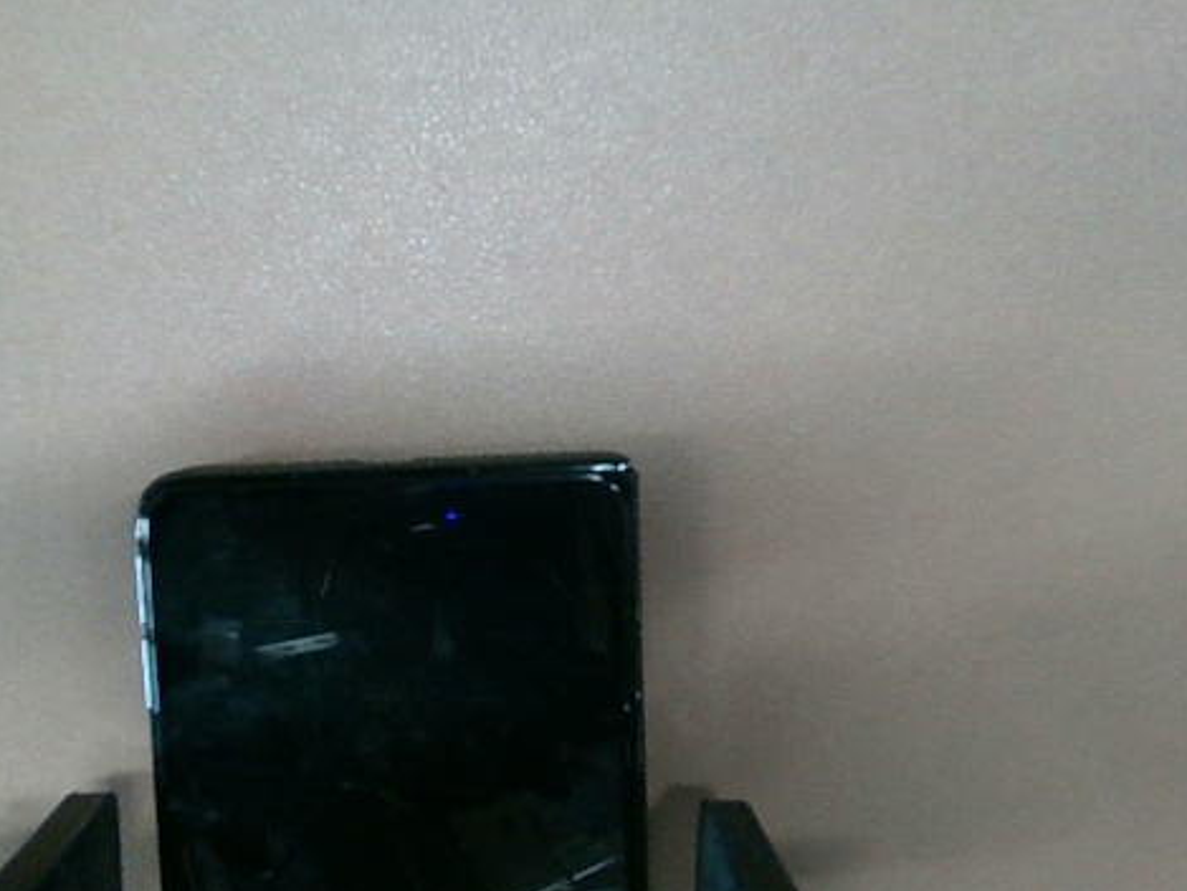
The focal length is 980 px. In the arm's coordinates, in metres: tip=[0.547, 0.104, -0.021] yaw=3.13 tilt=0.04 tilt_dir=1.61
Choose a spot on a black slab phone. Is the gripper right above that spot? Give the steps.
Black slab phone: pixel (388, 745)
Going straight down, the gripper lands at: (412, 819)
Gap right in the image ~ -0.001 m
Gap up in the image ~ 0.025 m
Image right, in the arm's axes = (cos(yaw), sin(yaw)) = (cos(3.13), sin(3.13)) = (-1.000, 0.012)
Image up, in the arm's axes = (-sin(yaw), cos(yaw)) = (-0.012, -1.000)
Move = gap right * image right + gap up * image up = -0.001 * (-1.000, 0.012) + 0.025 * (-0.012, -1.000) = (0.001, -0.025) m
New position = tip + move = (0.547, 0.104) + (0.001, -0.025) = (0.548, 0.079) m
Distance to move = sqrt(0.001**2 + (-0.025)**2) = 0.025 m
Lined up (within 0.02 m)? 0.025 >= 0.02, so no
